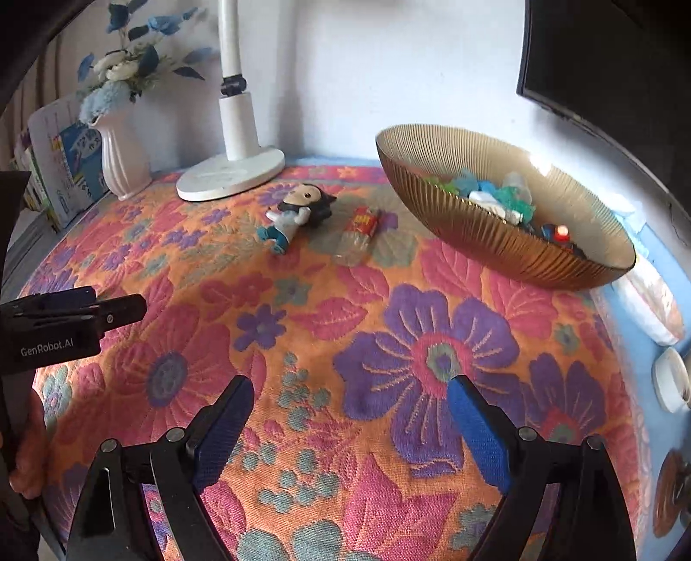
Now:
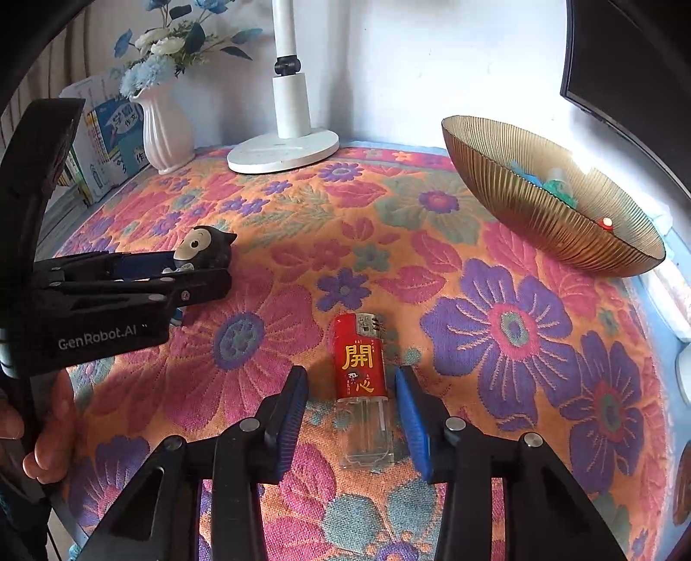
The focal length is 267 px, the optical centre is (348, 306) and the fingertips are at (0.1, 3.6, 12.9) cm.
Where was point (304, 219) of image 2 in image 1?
[235, 251]
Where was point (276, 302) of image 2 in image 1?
[199, 342]
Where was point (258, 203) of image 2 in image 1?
[196, 235]
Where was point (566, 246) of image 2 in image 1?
[508, 264]
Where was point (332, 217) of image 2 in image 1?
[261, 248]
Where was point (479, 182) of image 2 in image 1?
[407, 200]
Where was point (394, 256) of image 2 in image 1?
[316, 288]
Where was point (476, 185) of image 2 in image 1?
[409, 203]
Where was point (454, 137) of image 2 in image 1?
[385, 154]
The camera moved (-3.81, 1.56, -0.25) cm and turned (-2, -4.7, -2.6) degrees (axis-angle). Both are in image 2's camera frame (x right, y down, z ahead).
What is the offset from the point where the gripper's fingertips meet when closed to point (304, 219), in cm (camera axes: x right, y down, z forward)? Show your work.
Same point in image 1: (235, 251)
Lens distortion: too large to triangulate
Estimated depth ≈ 21.0 cm
Right of the camera ≈ -3.6 cm
Down from the camera ≈ -7.1 cm
From the fingertips = (right, down, depth) - fingertips = (-3.6, -7.1, 21.0) - (0.1, 3.6, 12.9) = (-3.7, -10.7, 8.1) cm
Would closing now pinch that exact spot? no
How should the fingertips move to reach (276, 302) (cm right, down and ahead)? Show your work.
Same point in image 1: (199, 342)
Lens distortion: too large to triangulate
Estimated depth ≈ 15.5 cm
Right of the camera = (x - centre x) × depth / focal length = (276 - 348) × 15.5 / 267 = -4.2 cm
Down from the camera = (y - centre y) × depth / focal length = (302 - 306) × 15.5 / 267 = -0.2 cm
From the fingertips = (right, down, depth) - fingertips = (-4.2, -0.2, 15.5) - (0.1, 3.6, 12.9) = (-4.3, -3.8, 2.6) cm
Would closing now pinch that exact spot? no
